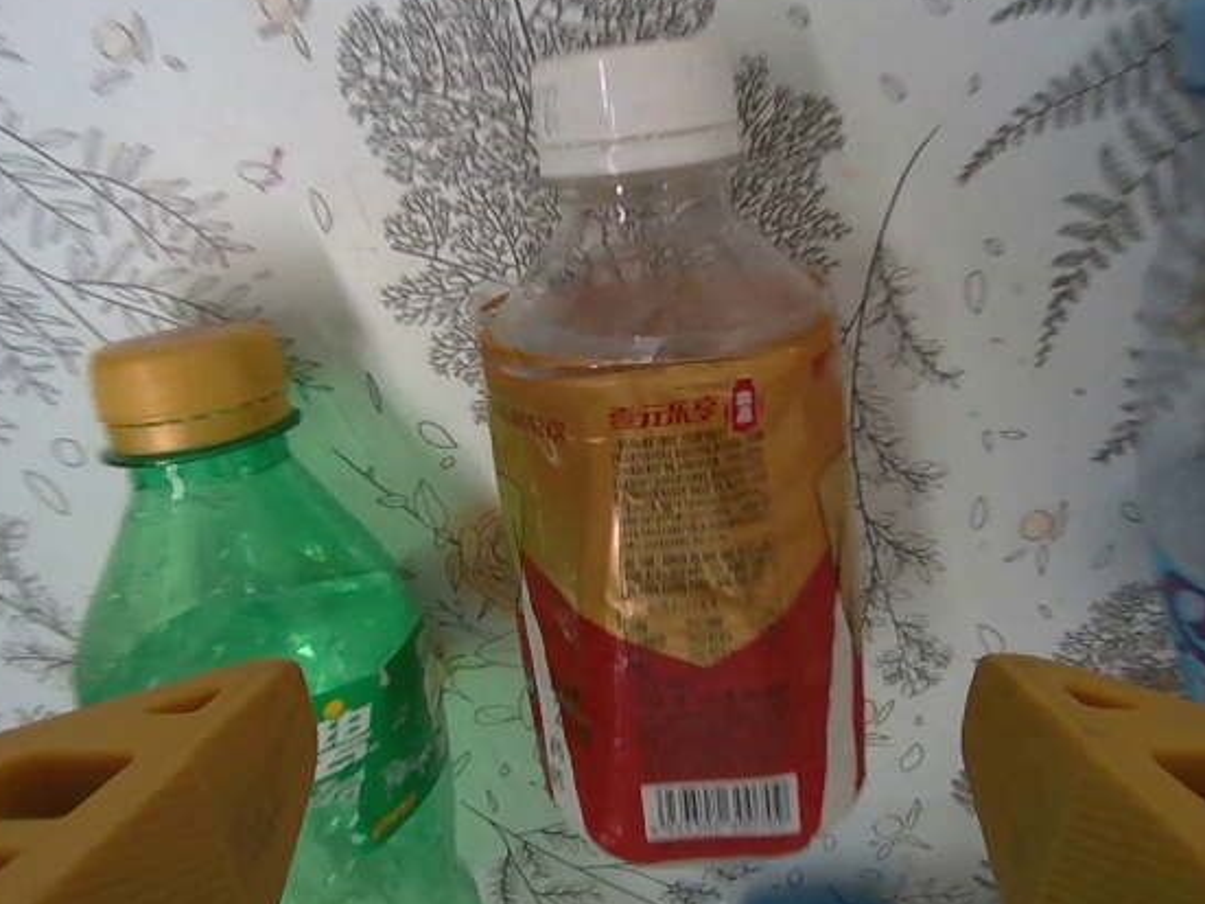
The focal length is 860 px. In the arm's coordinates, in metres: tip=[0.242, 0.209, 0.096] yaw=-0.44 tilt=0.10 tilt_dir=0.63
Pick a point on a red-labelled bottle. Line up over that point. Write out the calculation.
Red-labelled bottle: at (679, 585)
Where the gripper would land: (628, 549)
Offset right in the image ≈ 0.007 m
Offset up in the image ≈ -0.006 m
Image right, in the arm's axes = (cos(yaw), sin(yaw)) = (cos(-0.44), sin(-0.44)) = (0.905, -0.426)
Image up, in the arm's axes = (-sin(yaw), cos(yaw)) = (0.426, 0.905)
Move = offset right × image right + offset up × image up = 0.007 × (0.905, -0.426) + (-0.006) × (0.426, 0.905) = (0.004, -0.008) m
Target = tip + move = (0.242, 0.209) + (0.004, -0.008) = (0.246, 0.201) m
Distance to move = √(0.004² + (-0.008)²) = 0.009 m
Already lined up (within 0.02 m)? 0.009 < 0.02, so yes
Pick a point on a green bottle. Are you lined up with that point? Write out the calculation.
Green bottle: at (261, 605)
Where the gripper would land: (628, 549)
Offset right in the image ≈ -0.061 m
Offset up in the image ≈ -0.020 m
Image right, in the arm's axes = (cos(yaw), sin(yaw)) = (cos(-0.44), sin(-0.44)) = (0.905, -0.426)
Image up, in the arm's axes = (-sin(yaw), cos(yaw)) = (0.426, 0.905)
Move = offset right × image right + offset up × image up = -0.061 × (0.905, -0.426) + (-0.020) × (0.426, 0.905) = (-0.064, 0.008) m
Target = tip + move = (0.242, 0.209) + (-0.064, 0.008) = (0.178, 0.217) m
Distance to move = √((-0.064)² + 0.008²) = 0.064 m
Lined up (within 0.02 m)? 0.064 ≥ 0.02, so no
